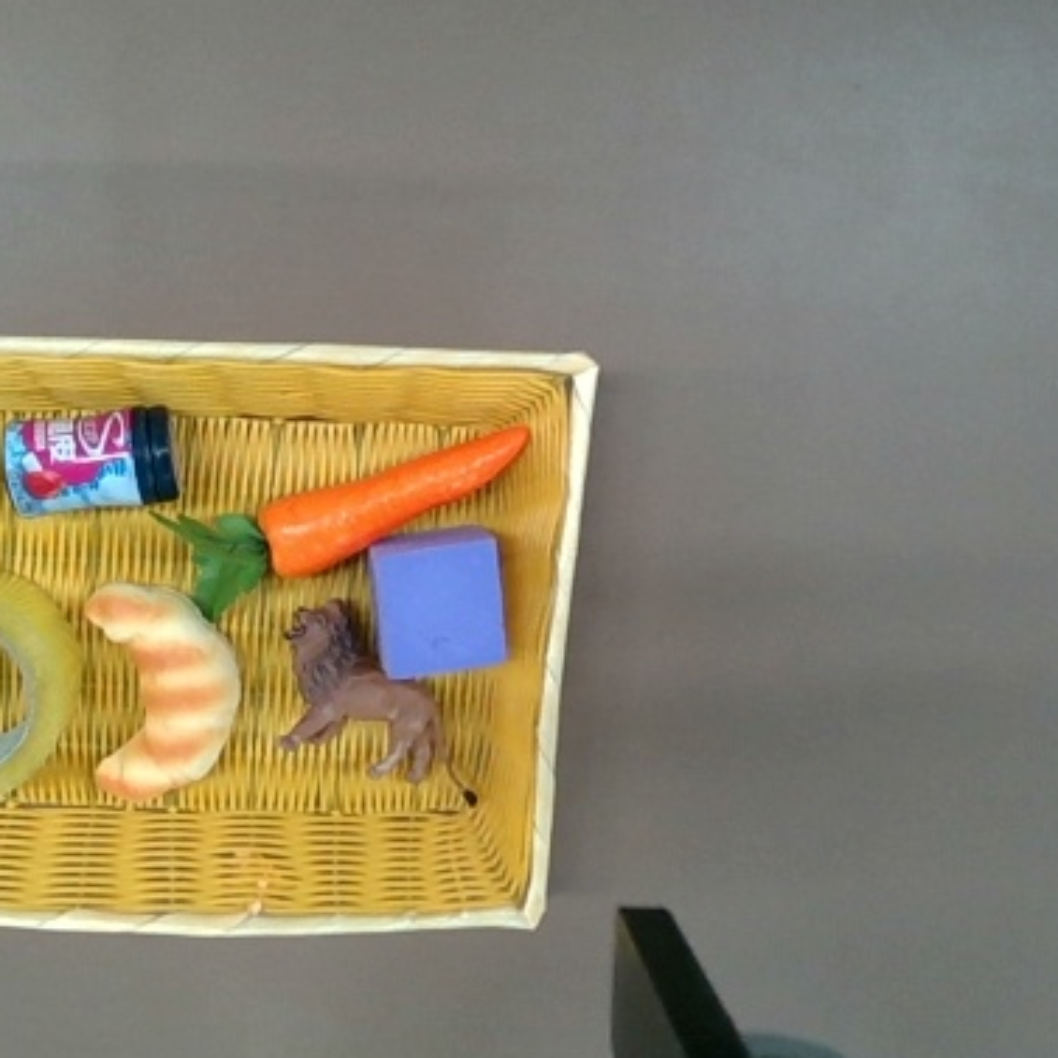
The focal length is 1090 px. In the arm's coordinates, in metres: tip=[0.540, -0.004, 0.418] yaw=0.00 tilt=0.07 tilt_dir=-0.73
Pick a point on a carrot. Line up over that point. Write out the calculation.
Carrot: pixel (310, 531)
Spot straight below the gripper: (306, 535)
Error right in the picture ≈ 0.002 m
Error up in the picture ≈ 0.001 m
Picture right, in the arm's axes = (cos(yaw), sin(yaw)) = (cos(0.00), sin(0.00)) = (1.000, 0.000)
Picture up, in the arm's axes = (-sin(yaw), cos(yaw)) = (0.000, 1.000)
Move = error right · picture right + error up · picture up = 0.002 · (1.000, 0.000) + 0.001 · (0.000, 1.000) = (0.002, 0.001) m
Goal = tip + move = (0.540, -0.004) + (0.002, 0.001) = (0.542, -0.003) m
Distance to move = √(0.002² + 0.001²) = 0.002 m
Lined up before moving (within 0.02 m)? 0.002 < 0.02, so yes
